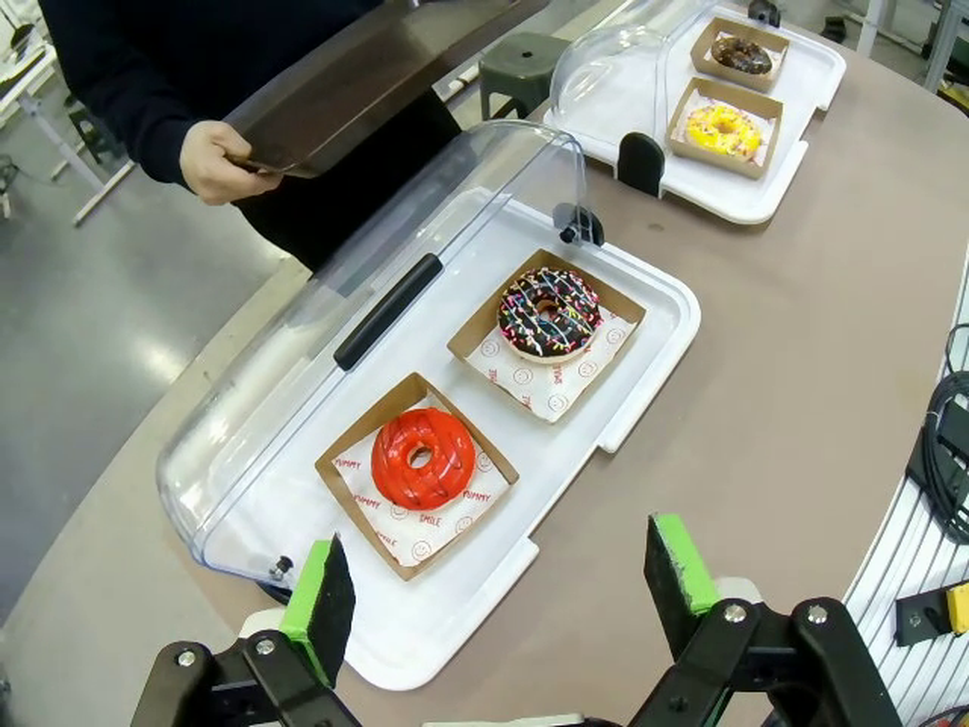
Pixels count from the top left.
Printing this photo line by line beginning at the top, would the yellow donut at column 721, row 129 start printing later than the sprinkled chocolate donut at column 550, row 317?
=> No.
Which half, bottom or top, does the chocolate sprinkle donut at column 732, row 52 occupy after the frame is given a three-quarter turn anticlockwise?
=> Bottom.
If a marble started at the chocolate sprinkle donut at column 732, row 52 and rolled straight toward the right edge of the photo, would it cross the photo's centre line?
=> No.
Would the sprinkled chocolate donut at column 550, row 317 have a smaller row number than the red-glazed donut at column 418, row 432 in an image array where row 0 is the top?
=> Yes.
